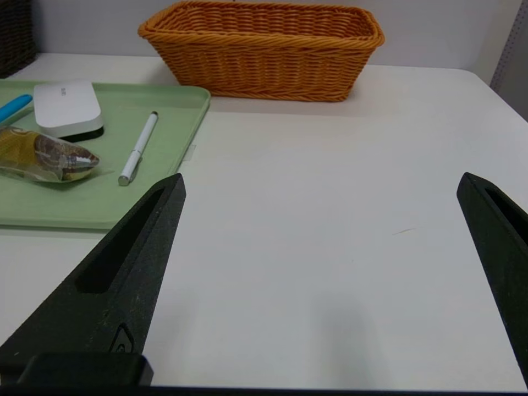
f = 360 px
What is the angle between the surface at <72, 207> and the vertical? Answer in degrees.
About 88 deg
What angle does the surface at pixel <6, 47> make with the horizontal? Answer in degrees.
About 76 deg
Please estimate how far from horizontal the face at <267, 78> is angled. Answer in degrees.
About 69 deg
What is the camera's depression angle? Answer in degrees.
About 39 deg
